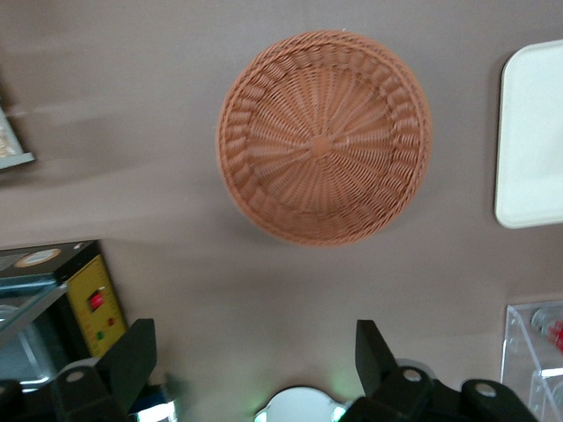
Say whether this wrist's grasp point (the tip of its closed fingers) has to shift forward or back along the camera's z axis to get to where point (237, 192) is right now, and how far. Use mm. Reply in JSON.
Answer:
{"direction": "forward", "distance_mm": 333}

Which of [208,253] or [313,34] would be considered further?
[208,253]

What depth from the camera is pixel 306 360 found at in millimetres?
661

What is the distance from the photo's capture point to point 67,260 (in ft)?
1.658

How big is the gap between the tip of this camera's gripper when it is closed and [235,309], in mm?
484

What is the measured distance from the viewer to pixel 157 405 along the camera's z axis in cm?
62.6

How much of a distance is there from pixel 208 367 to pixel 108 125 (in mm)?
482

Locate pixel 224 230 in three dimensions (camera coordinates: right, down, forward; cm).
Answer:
(-9.9, 2.5, 57.5)

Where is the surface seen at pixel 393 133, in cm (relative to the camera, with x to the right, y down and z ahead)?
(16.0, -12.0, 49.6)

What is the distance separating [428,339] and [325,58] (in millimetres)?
524

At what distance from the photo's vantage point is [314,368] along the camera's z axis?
66.7 centimetres

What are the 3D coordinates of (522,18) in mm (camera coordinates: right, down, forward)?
(319, -264, 456)

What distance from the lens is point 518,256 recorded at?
573 millimetres

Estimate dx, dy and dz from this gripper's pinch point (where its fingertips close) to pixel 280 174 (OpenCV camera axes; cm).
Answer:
(0.6, -11.6, 36.4)

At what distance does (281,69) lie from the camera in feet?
1.505

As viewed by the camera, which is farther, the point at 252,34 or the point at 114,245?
the point at 114,245

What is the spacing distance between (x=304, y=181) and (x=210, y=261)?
0.218 m

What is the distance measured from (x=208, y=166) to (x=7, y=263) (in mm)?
353

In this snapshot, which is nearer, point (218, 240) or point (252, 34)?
point (252, 34)

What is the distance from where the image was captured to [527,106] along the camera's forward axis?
49.1 centimetres

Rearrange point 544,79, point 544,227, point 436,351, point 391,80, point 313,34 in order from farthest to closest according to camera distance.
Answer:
point 436,351 > point 544,227 > point 544,79 > point 391,80 > point 313,34

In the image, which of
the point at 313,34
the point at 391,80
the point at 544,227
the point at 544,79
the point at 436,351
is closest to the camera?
the point at 313,34

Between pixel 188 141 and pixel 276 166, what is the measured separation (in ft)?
0.464

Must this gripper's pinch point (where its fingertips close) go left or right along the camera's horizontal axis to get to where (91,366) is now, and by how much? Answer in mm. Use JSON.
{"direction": "left", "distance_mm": 52}

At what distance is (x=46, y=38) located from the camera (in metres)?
0.483

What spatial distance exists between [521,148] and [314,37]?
1.161ft

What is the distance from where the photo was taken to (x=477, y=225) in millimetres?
557
